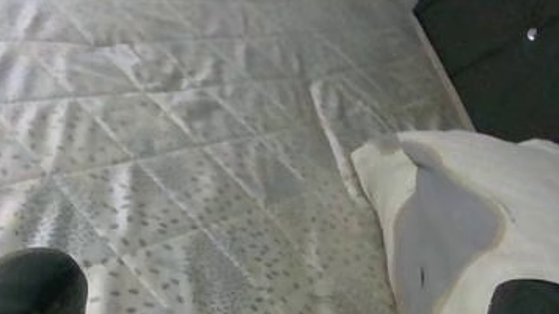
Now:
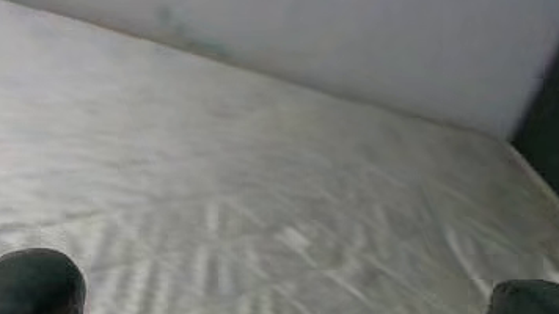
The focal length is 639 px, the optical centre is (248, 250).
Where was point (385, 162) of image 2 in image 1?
[264, 2]
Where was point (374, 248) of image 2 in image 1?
[219, 83]
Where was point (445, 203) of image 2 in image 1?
[318, 54]
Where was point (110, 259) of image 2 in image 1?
out of view
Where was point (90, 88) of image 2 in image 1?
out of view
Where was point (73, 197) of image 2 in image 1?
out of view
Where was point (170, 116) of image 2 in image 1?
out of view
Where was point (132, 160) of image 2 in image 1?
out of view
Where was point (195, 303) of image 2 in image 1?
out of view
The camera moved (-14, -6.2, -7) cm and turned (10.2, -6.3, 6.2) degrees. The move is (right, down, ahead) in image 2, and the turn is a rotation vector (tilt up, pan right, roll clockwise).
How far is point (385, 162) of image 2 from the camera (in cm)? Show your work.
Match in image 1: (264, 2)
Lens distortion: small
Without the rotation = (264, 2) rotated by (-10.2, 6.3, -6.2) degrees = (312, 120)
Shift in x = 312 - 385 = -73 px
Pixels from centre = 312 - 248 = 64 px
Depth = (focal length * move right - pixels from centre * move ahead) / shift = (639 * (-14) - 64 * (-7)) / (-73) = (-8946 - (-448)) / (-73) = -8498 / (-73) = 116.4 cm
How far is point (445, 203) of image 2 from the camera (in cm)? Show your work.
Match in image 1: (318, 54)
Lens distortion: small
Without the rotation = (318, 54) rotated by (-10.2, 6.3, -6.2) degrees = (371, 161)
Shift in x = 371 - 445 = -74 px
Pixels from centre = 371 - 248 = 123 px
Depth = (focal length * move right - pixels from centre * move ahead) / shift = (639 * (-14) - 123 * (-7)) / (-74) = (-8946 - (-861)) / (-74) = -8085 / (-74) = 109.3 cm
